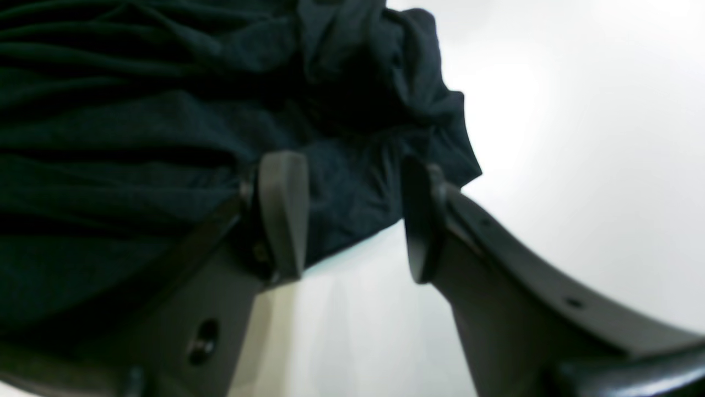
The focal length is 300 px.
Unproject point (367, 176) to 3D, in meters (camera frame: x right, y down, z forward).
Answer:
(0.007, -0.012, 0.159)

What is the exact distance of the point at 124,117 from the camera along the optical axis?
0.488 feet

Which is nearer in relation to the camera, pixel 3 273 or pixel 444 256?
pixel 444 256

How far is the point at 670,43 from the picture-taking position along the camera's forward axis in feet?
0.804

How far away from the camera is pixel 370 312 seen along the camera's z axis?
16.4 centimetres

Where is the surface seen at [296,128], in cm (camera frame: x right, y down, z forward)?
(-3.0, -3.7, 16.1)

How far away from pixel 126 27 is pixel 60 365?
0.623 feet

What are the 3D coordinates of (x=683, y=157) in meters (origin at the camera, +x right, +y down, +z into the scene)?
(0.247, -0.031, 0.222)

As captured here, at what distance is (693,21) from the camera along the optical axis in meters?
0.257

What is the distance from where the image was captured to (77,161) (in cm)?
14.8

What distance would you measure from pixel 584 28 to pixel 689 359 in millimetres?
282

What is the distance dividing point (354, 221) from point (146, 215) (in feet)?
0.313

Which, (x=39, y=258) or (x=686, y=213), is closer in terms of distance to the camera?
(x=39, y=258)

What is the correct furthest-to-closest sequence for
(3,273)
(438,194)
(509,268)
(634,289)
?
(634,289), (3,273), (438,194), (509,268)

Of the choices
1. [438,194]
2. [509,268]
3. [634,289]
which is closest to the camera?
[509,268]

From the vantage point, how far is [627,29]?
24.0 centimetres

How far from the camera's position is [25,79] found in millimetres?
156

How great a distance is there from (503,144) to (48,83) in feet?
0.865

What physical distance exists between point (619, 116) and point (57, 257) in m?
0.348

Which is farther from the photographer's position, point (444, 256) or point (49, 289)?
point (49, 289)

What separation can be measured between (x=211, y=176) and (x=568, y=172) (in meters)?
0.223

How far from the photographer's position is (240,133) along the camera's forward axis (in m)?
0.157

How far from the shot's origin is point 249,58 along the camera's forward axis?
0.508ft
